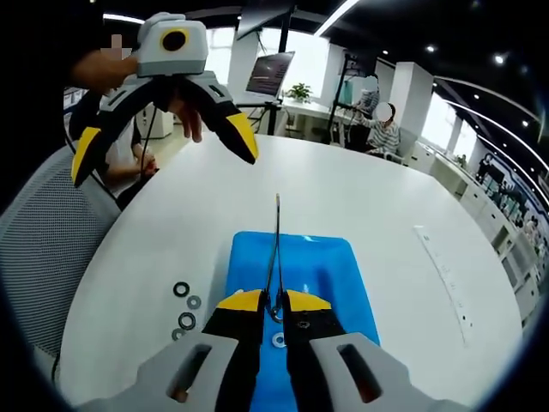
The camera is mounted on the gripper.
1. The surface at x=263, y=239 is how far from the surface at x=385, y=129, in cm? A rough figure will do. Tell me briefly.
approx 217 cm
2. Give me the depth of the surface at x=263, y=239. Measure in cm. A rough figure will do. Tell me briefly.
18 cm.
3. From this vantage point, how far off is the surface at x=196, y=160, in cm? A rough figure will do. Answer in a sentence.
It's about 41 cm away.
